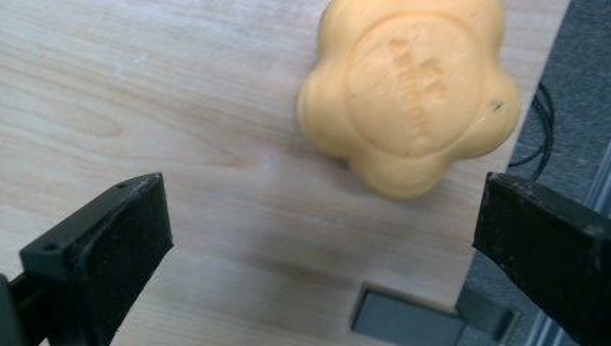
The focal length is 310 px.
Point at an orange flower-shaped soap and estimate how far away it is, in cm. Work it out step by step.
Location: (408, 104)
Endpoints: (299, 99), (518, 99)
Apparent size = 518 - 299 = 219 px
Real size ~ 5.9 cm
Distance from the camera = focal length * real size / apparent size = 310 * 5.9 / 219 = 8.4 cm
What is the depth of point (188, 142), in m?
0.123
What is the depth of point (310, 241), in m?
0.129
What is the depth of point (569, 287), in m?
0.063
